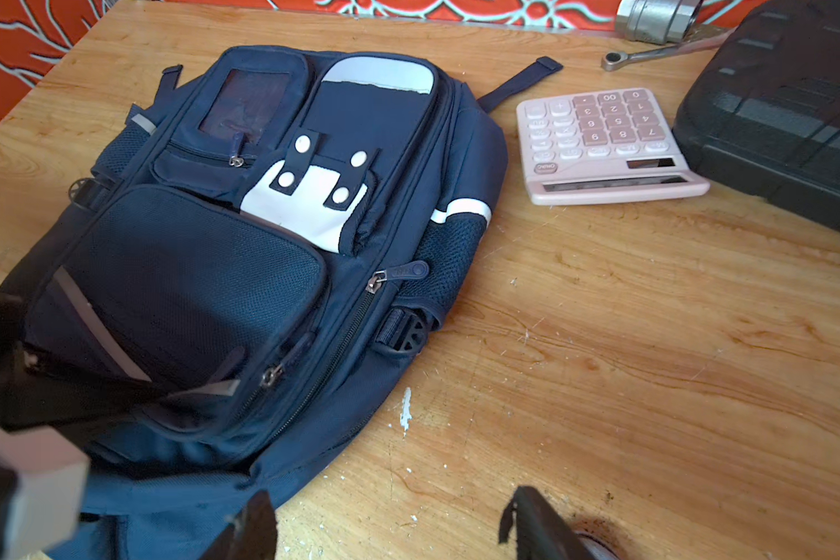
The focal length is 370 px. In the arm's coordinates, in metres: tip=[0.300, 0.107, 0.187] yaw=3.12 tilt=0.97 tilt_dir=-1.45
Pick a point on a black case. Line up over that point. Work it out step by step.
Black case: pixel (823, 118)
Going straight down, the gripper lands at: (442, 503)
Error right in the picture ≈ 0.256 m
Error up in the picture ≈ 0.198 m
Picture right, in the arm's axes = (cos(yaw), sin(yaw)) = (cos(3.12), sin(3.12)) = (-1.000, 0.022)
Picture up, in the arm's axes = (-sin(yaw), cos(yaw)) = (-0.022, -1.000)
Move = error right × picture right + error up × picture up = 0.256 × (-1.000, 0.022) + 0.198 × (-0.022, -1.000) = (-0.260, -0.192) m
New position = tip + move = (0.300, 0.107) + (-0.260, -0.192) = (0.040, -0.085) m
Length of the move = √((-0.260)² + (-0.192)²) = 0.323 m
Lined up before the move (within 0.02 m)? 0.323 ≥ 0.02, so no
